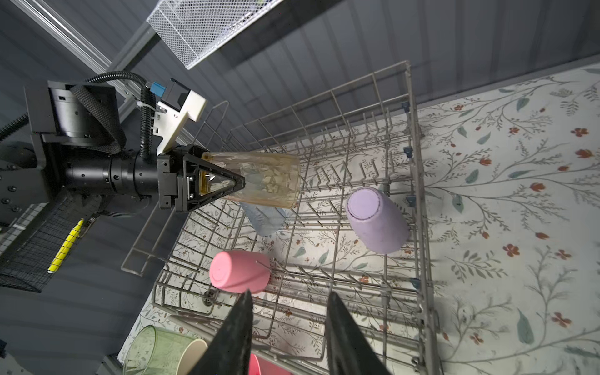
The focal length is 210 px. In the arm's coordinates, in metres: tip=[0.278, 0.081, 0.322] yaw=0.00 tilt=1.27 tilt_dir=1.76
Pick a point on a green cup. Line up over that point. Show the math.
Green cup: pixel (161, 348)
Where the gripper would land: (406, 366)
Offset right in the picture ≈ -0.389 m
Offset up in the picture ≈ 0.027 m
Picture right, in the arm's axes = (cos(yaw), sin(yaw)) = (cos(0.00), sin(0.00)) = (1.000, 0.000)
Picture up, in the arm's axes = (-sin(yaw), cos(yaw)) = (0.000, 1.000)
Move = offset right × picture right + offset up × picture up = -0.389 × (1.000, 0.000) + 0.027 × (0.000, 1.000) = (-0.389, 0.027) m
Target = tip + move = (0.278, 0.081) + (-0.389, 0.027) = (-0.111, 0.108) m
Length of the move = √((-0.389)² + 0.027²) = 0.390 m
Lined up to begin with (within 0.02 m)? 0.390 ≥ 0.02, so no
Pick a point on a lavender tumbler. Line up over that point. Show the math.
Lavender tumbler: pixel (378, 223)
Where the gripper would land: (406, 366)
Offset right in the picture ≈ 0.031 m (measured in the arm's xy plane; from this camera angle, the point appears left of the landing spot)
Offset up in the picture ≈ 0.128 m
Picture right, in the arm's axes = (cos(yaw), sin(yaw)) = (cos(0.00), sin(0.00)) = (1.000, 0.000)
Picture up, in the arm's axes = (-sin(yaw), cos(yaw)) = (0.000, 1.000)
Move = offset right × picture right + offset up × picture up = 0.031 × (1.000, 0.000) + 0.128 × (0.000, 1.000) = (0.031, 0.128) m
Target = tip + move = (0.278, 0.081) + (0.031, 0.128) = (0.309, 0.209) m
Length of the move = √(0.031² + 0.128²) = 0.132 m
Lined up to begin with (within 0.02 m)? 0.132 ≥ 0.02, so no
